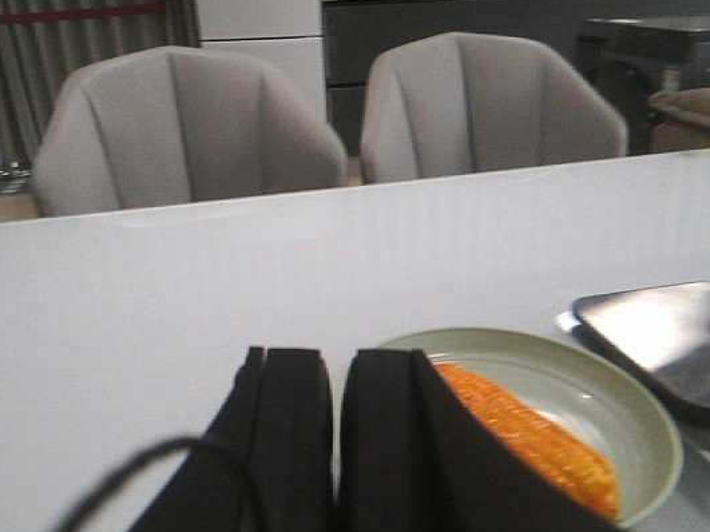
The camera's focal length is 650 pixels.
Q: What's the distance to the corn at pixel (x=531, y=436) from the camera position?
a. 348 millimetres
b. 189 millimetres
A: a.
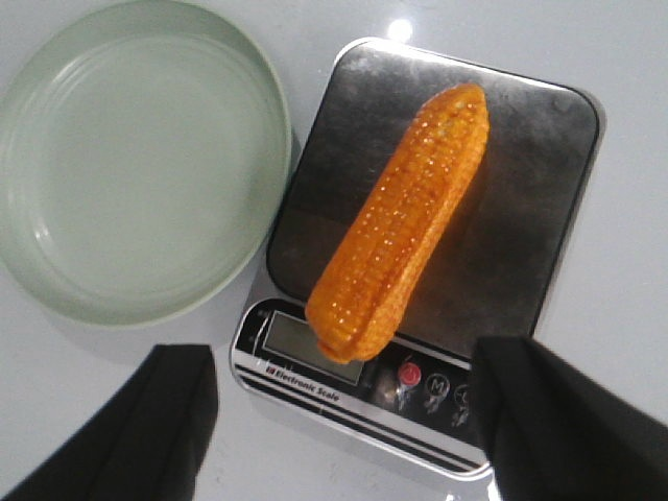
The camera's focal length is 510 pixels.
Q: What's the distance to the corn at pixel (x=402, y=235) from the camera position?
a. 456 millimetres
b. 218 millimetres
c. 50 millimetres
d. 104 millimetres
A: b.
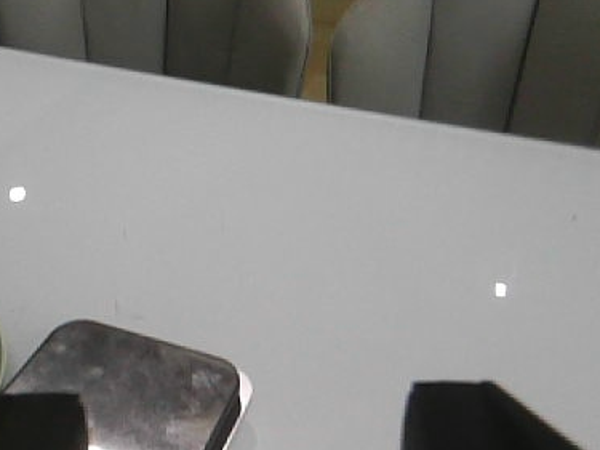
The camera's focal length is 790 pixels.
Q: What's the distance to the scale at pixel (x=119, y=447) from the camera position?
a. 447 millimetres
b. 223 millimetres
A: a.
